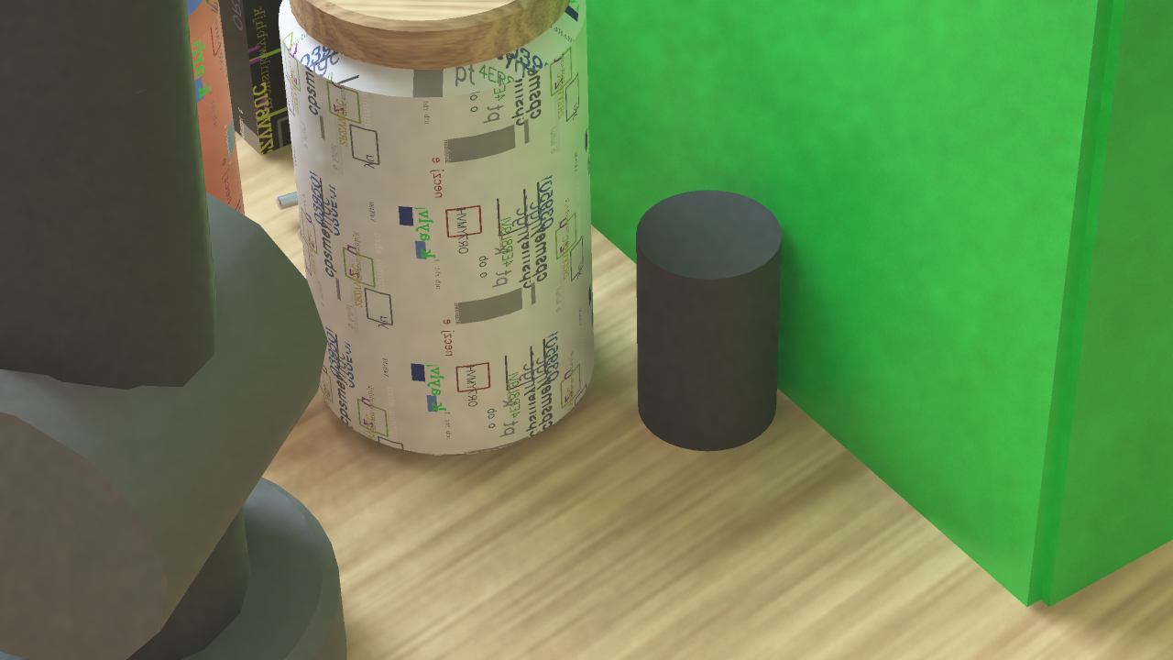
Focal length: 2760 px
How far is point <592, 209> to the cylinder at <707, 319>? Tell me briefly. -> Around 12.0 cm.
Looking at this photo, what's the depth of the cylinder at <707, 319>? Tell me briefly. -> Looks like 76.2 cm.
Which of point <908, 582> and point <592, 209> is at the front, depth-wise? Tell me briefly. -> I'd say point <908, 582>.
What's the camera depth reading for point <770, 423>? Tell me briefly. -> 80.2 cm from the camera.
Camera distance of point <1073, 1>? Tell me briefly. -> It's 62.7 cm away.
